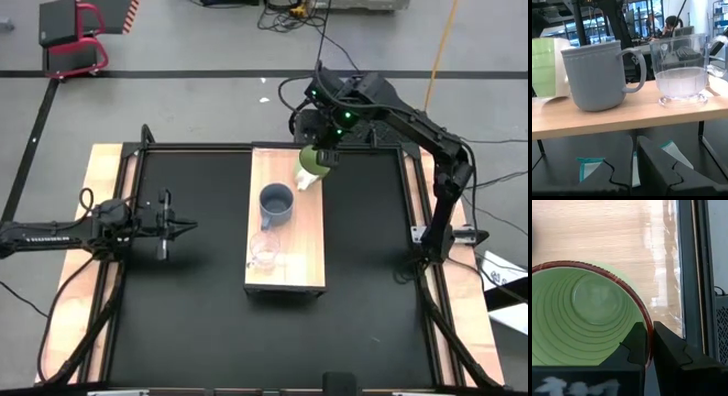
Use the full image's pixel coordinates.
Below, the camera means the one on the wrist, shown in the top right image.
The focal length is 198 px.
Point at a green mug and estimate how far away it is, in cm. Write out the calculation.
Position in the image: (542, 68)
Endpoints: (547, 37), (547, 96)
Apparent size = 96 − 37 = 59 px
Physical size ≈ 10.1 cm
Distance from the camera = focal length × physical size / apparent size = 198 × 10.1 / 59 = 33.9 cm
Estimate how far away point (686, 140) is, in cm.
44.4
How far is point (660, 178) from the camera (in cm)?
6.6
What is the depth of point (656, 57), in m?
0.248
